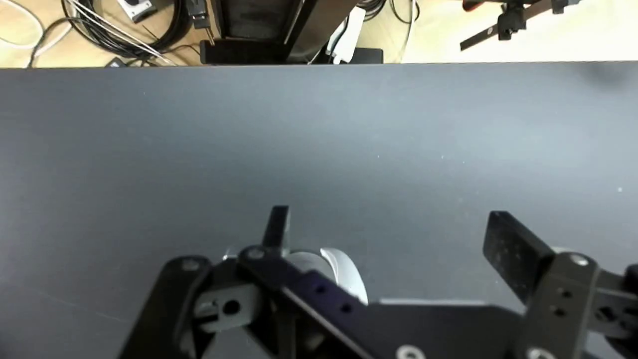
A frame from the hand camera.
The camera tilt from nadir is 13 deg.
